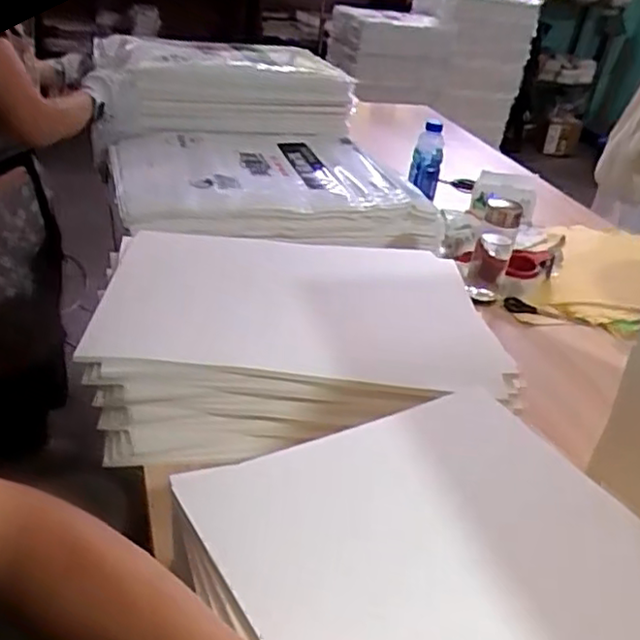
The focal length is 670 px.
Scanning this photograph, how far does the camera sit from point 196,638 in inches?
15.22

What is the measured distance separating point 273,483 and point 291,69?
4.200ft

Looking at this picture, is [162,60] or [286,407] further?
[162,60]

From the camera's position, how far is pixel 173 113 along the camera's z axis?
152.5 cm

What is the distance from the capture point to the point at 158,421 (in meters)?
0.793

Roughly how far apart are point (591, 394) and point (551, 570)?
0.589 meters

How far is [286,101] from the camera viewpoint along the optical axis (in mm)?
1525

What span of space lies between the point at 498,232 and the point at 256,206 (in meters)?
0.459

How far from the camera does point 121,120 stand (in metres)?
1.483

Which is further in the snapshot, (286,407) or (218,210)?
(218,210)

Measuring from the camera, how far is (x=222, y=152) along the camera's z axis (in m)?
1.524

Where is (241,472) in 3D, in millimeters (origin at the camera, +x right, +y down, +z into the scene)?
(-72, 141, 618)

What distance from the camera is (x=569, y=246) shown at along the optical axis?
144.2 centimetres

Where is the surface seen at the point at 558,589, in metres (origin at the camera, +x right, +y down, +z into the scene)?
(0.190, 0.215, 0.534)

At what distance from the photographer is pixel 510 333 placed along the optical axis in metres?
1.199

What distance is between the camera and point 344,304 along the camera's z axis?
1.044 metres

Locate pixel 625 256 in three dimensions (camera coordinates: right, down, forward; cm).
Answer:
(65.5, -13.6, 143.0)

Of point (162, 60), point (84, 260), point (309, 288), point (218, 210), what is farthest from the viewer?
point (84, 260)

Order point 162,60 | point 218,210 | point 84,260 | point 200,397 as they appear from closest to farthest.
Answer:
point 200,397, point 218,210, point 162,60, point 84,260

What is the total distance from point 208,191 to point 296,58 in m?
0.625

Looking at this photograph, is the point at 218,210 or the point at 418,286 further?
the point at 218,210

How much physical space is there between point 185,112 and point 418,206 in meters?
0.580

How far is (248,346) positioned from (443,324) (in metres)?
0.319
